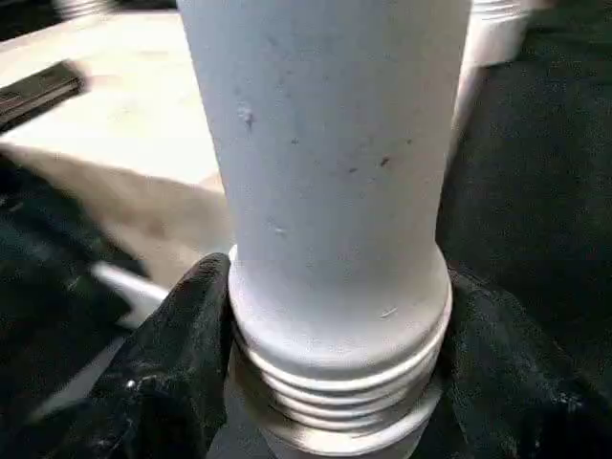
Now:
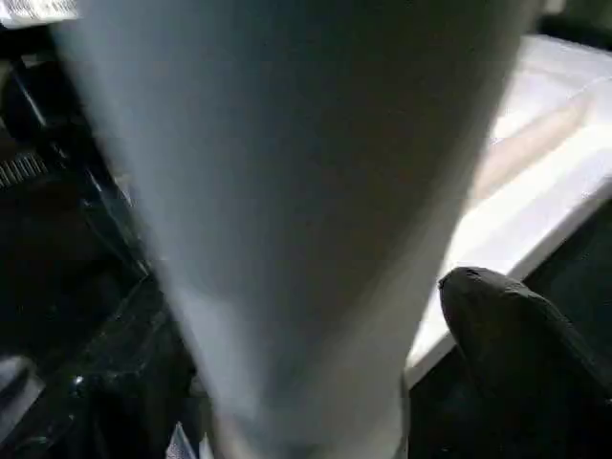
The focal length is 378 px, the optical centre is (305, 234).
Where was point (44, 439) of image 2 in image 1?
on the gripper
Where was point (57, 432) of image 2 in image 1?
on the gripper
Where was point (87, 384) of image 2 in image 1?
on the gripper
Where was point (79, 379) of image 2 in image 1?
on the gripper
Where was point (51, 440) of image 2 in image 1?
on the gripper
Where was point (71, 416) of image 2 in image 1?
on the gripper
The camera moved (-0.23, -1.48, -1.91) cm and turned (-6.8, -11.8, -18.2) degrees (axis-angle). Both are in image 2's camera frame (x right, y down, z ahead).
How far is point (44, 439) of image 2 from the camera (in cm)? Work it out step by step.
Same point in image 1: it moves with the camera, so can't triangulate
Depth by eye ≈ 4.8 cm
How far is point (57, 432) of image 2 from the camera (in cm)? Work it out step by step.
Same point in image 1: it moves with the camera, so can't triangulate
Depth by eye ≈ 4.9 cm
